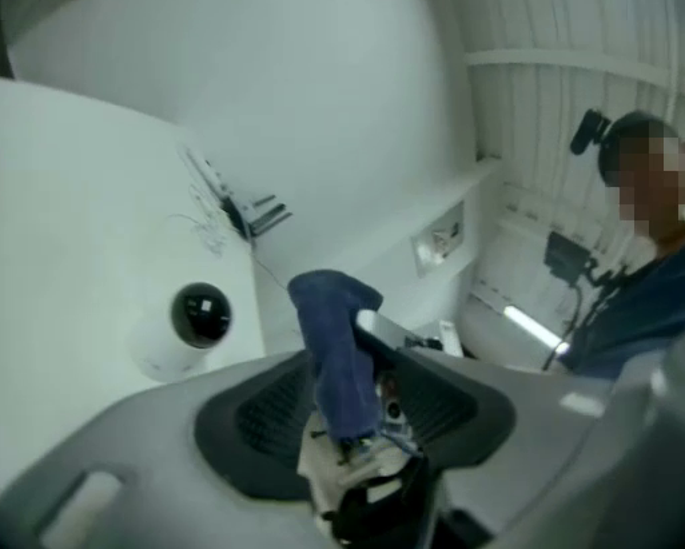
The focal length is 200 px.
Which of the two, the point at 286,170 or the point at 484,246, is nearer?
the point at 286,170

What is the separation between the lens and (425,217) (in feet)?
4.191

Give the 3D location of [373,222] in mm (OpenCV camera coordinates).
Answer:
(201, -338, 1266)

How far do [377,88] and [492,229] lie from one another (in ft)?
6.000

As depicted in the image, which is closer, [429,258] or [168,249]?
[168,249]

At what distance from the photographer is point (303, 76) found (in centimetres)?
67.7

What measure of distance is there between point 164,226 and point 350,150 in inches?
38.23

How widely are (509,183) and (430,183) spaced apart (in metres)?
1.017

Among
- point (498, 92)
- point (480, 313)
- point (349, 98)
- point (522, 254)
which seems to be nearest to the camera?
point (349, 98)

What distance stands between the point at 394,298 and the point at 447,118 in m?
1.423

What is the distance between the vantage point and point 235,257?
58.0 cm

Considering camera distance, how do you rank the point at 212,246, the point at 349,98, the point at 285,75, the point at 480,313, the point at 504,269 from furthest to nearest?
the point at 480,313 → the point at 504,269 → the point at 349,98 → the point at 285,75 → the point at 212,246

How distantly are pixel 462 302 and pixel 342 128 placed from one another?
3.098 metres

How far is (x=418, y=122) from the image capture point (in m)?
1.025

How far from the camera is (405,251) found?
52.50 inches

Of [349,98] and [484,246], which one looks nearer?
[349,98]

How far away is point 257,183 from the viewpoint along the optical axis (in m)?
0.881

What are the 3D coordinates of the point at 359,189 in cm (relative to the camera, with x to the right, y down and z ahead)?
(10.3, -50.2, 110.9)

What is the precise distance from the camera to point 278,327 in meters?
1.200

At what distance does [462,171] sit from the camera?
1404 mm

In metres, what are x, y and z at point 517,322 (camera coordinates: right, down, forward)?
(2.602, 0.783, 2.434)

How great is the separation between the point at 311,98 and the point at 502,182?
1887 millimetres

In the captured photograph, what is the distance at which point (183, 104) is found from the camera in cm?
54.6
